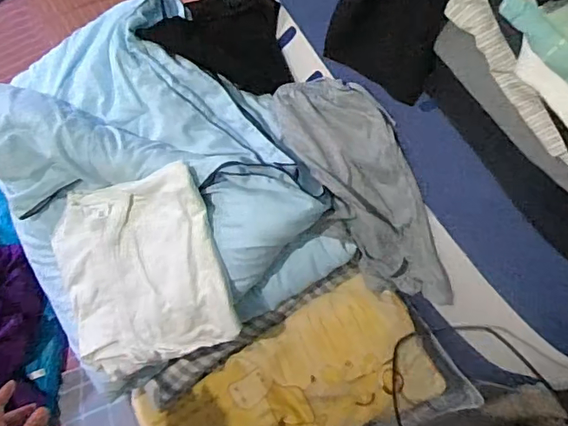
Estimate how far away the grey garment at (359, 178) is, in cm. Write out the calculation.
Opposite edges: (300, 83), (450, 304)
Real size ≈ 39.0 cm
Apparent size = √((450 - 300)² + (304 - 83)²) = 267 px
Focal length ≈ 510 px
Depth = focal length · real size / apparent size = 510 · 39.0 / 267 = 74.5 cm
